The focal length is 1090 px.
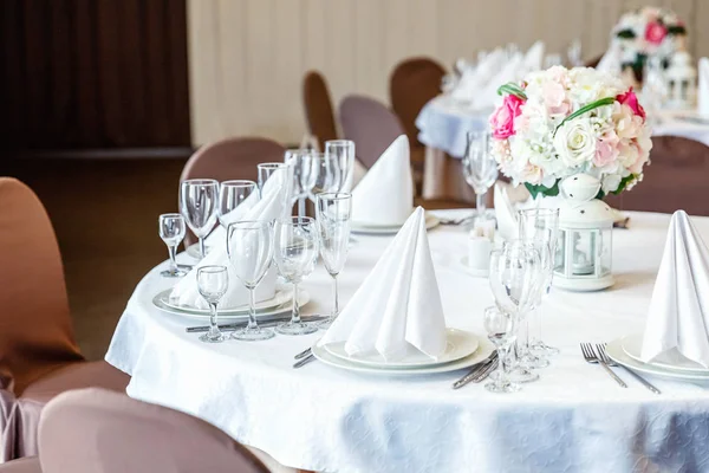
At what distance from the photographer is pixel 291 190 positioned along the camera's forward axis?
2.46m

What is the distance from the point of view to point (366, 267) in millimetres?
2475

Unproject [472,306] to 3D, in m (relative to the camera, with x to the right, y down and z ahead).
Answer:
(0.23, 0.14, 2.16)

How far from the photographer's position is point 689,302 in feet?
5.91

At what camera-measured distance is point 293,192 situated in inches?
111

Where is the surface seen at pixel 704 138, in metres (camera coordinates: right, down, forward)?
(1.51, -0.42, 4.70)

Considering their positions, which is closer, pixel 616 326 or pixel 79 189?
pixel 616 326

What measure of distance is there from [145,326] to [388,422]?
599mm

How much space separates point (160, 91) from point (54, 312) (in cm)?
723

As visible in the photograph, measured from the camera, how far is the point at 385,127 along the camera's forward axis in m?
5.20

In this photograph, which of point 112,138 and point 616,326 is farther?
point 112,138

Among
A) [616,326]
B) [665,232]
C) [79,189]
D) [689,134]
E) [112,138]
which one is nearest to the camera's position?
[616,326]

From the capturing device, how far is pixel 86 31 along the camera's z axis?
9586 millimetres

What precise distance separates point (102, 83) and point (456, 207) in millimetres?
6026

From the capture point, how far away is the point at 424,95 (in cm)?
711

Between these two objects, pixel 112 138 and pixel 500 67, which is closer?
pixel 500 67

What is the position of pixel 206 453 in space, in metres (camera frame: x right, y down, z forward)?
(-0.17, 0.25, 1.25)

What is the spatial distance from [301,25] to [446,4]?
4.37 feet

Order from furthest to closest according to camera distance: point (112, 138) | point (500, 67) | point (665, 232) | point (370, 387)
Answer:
point (112, 138) > point (500, 67) > point (665, 232) > point (370, 387)

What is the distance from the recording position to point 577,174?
2.25 m

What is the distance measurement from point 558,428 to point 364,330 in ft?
1.16

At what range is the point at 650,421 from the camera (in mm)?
1663

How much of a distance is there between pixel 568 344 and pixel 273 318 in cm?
56
